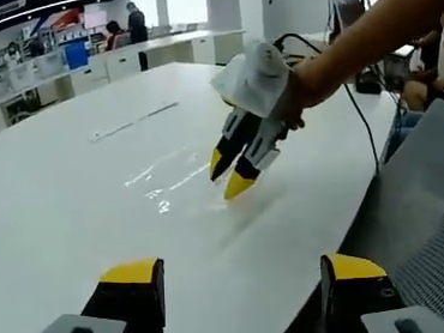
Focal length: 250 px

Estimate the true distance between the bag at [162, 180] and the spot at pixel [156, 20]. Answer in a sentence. distance from the bag at [162, 180] to the spot at pixel [156, 20] is roughly 5958 mm
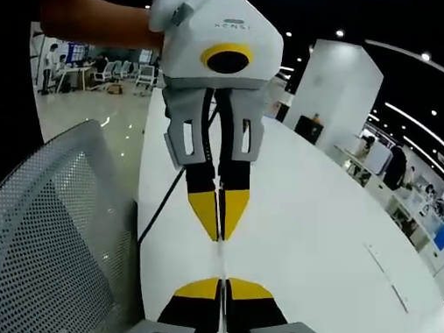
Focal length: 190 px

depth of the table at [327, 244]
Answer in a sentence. The range from the camera to the table at [327, 244] is 359 mm.
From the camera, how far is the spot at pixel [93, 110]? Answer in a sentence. The depth of the spot at pixel [93, 110] is 2716 mm.
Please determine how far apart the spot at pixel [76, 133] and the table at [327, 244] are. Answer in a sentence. Between the spot at pixel [76, 133] and the table at [327, 244], the distance is 522 mm.
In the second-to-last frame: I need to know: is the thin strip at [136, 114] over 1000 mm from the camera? nope
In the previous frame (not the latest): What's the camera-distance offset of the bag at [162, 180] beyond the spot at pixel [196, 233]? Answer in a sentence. The difference in camera distance, the bag at [162, 180] minus the spot at pixel [196, 233], is 107 mm.
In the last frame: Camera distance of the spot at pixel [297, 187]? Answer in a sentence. The spot at pixel [297, 187] has a depth from the camera of 576 mm.
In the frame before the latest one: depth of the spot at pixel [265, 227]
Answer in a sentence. The z-distance from the camera to the spot at pixel [265, 227] is 320 mm.
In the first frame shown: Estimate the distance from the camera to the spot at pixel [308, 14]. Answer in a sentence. From the lens, the spot at pixel [308, 14] is about 3988 mm away.
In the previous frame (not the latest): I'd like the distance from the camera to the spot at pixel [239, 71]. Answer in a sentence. The depth of the spot at pixel [239, 71] is 245 mm.
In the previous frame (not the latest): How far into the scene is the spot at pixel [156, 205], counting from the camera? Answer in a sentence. In camera coordinates, the spot at pixel [156, 205] has a depth of 378 mm.
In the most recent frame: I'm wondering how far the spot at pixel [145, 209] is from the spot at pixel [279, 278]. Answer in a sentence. The actual distance between the spot at pixel [279, 278] and the spot at pixel [145, 209] is close to 255 mm.
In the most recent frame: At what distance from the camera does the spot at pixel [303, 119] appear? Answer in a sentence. The camera is separated from the spot at pixel [303, 119] by 2535 mm.
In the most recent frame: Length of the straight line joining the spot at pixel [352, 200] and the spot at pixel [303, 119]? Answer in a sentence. The spot at pixel [303, 119] lies at a distance from the spot at pixel [352, 200] of about 2136 mm.
